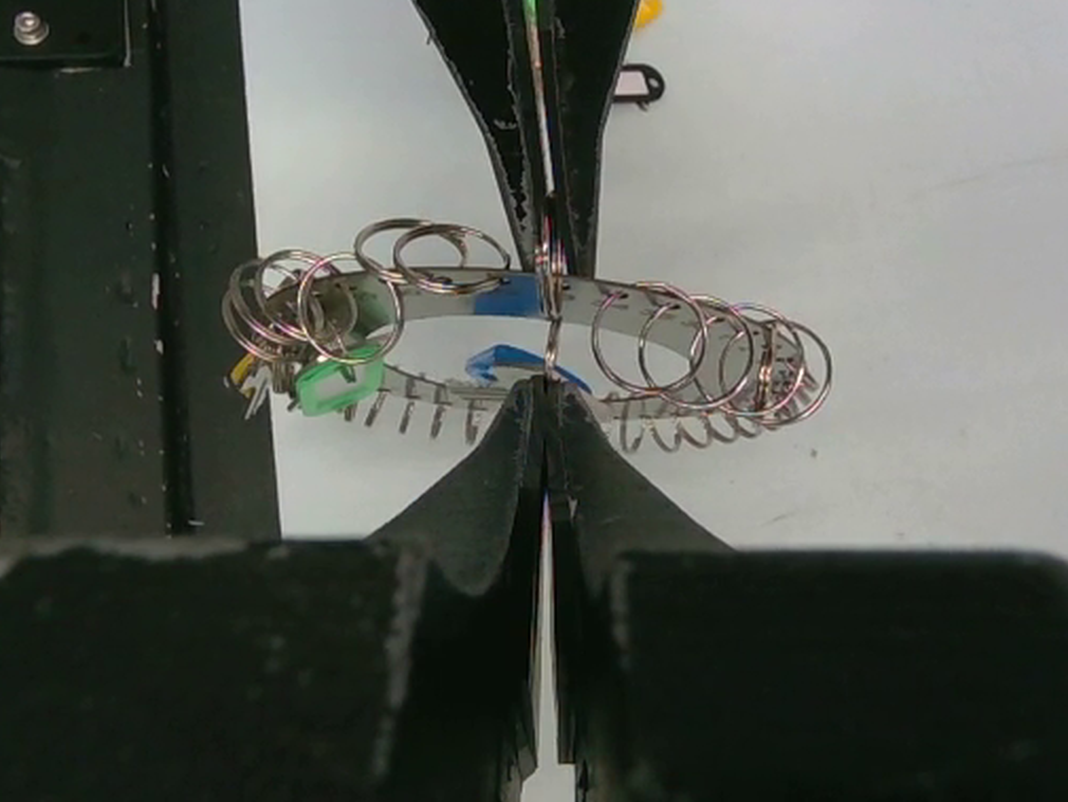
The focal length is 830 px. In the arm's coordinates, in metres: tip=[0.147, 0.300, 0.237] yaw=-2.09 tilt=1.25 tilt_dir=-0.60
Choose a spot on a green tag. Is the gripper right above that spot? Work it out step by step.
Green tag: at (337, 384)
Spot straight below the gripper: (431, 521)
Gap right in the image ≈ -0.039 m
Gap up in the image ≈ 0.019 m
Image right, in the arm's axes = (cos(yaw), sin(yaw)) = (cos(-2.09), sin(-2.09)) = (-0.496, -0.868)
Image up, in the arm's axes = (-sin(yaw), cos(yaw)) = (0.868, -0.496)
Move = gap right * image right + gap up * image up = -0.039 * (-0.496, -0.868) + 0.019 * (0.868, -0.496) = (0.036, 0.024) m
New position = tip + move = (0.147, 0.300) + (0.036, 0.024) = (0.183, 0.324) m
Distance to move = sqrt(0.036^2 + 0.024^2) = 0.043 m
Lined up (within 0.02 m)? 0.043 >= 0.02, so no
